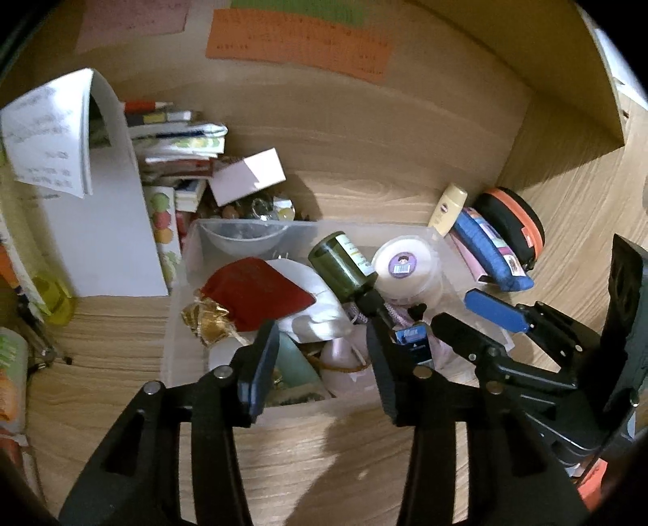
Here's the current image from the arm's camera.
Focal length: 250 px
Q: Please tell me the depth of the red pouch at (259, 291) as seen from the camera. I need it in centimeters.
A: Around 15.8 cm
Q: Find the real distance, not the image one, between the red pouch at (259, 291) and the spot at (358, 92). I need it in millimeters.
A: Around 253 mm
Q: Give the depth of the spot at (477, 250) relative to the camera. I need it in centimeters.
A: Around 33.9 cm
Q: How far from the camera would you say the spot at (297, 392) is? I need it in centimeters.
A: Around 14.2 cm
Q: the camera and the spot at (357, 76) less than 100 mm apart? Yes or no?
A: No
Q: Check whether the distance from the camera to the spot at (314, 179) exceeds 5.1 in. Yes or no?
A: Yes
